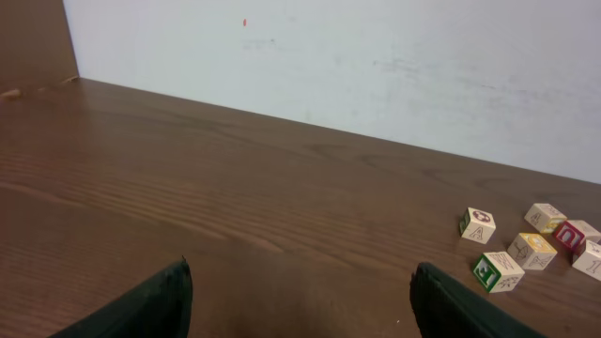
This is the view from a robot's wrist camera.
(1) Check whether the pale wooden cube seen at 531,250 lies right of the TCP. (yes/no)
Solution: yes
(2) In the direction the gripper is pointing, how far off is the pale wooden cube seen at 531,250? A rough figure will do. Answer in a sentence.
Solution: Along the tool axis, the pale wooden cube seen at 531,250 sits beyond the tool tip by 20 cm.
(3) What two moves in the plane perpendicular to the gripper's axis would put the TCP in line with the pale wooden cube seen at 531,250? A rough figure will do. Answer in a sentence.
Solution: The alignment correction needed for the pale wooden cube seen at 531,250 in the gripper's own frame is 26 cm to the right and 16 cm down.
